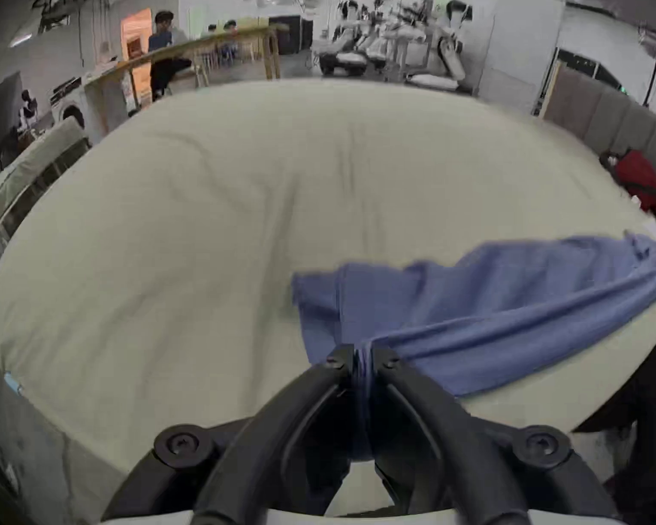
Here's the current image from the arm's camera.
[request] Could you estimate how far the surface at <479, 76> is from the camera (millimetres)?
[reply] 2126 mm
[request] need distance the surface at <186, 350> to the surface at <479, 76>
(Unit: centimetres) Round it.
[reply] 379 cm
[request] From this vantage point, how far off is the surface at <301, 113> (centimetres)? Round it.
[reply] 48 cm
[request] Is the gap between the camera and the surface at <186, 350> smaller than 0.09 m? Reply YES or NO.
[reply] NO
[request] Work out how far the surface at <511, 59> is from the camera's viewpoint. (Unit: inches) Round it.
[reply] 61 in
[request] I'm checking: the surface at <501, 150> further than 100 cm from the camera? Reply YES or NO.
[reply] NO
